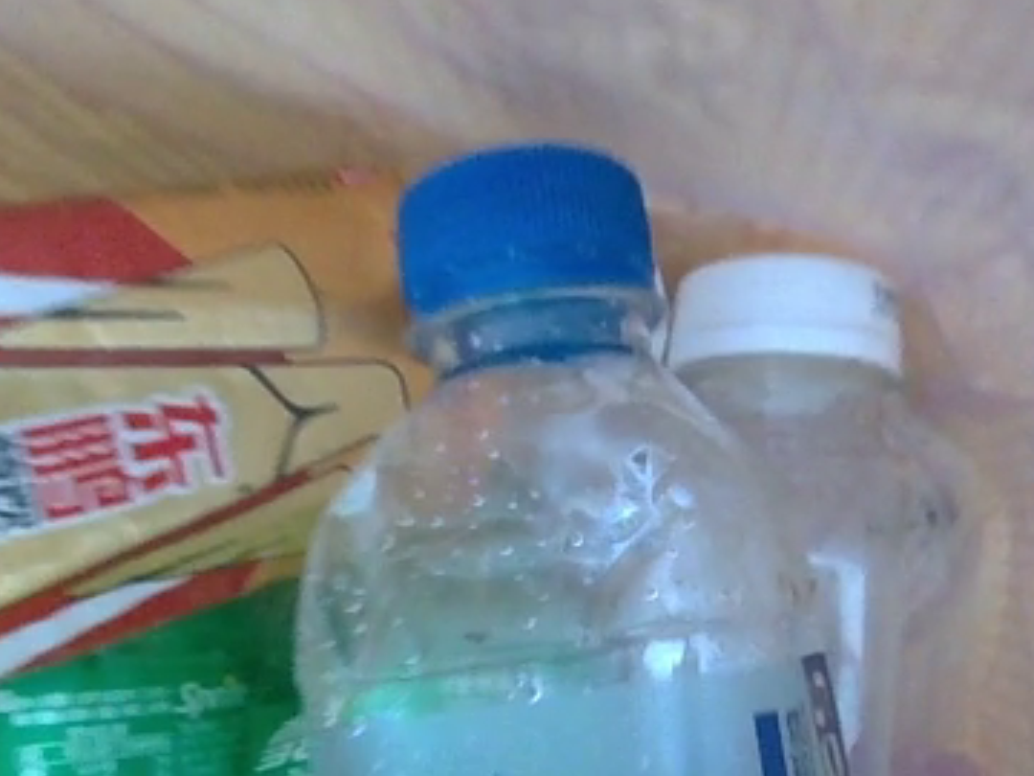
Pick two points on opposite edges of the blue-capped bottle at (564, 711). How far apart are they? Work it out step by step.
True span ≈ 5.7 cm
Edge pixels: (314, 741), (828, 681)
Span in the image = sqrt((828 - 314)^2 + (741 - 681)^2) = 517 px
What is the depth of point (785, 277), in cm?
18.3
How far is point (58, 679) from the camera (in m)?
0.175
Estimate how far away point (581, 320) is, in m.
0.130
